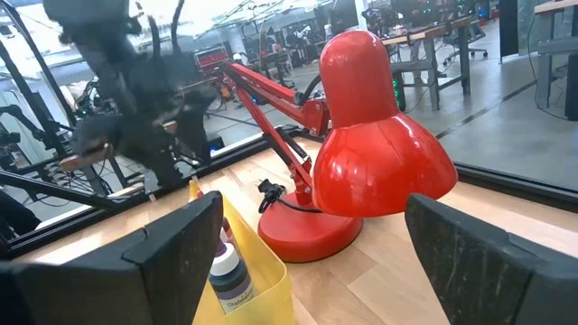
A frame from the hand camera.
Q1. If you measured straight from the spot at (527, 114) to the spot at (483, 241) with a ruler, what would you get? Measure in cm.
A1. 309.1cm

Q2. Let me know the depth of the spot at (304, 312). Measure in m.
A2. 0.297m

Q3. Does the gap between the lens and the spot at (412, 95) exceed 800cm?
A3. no

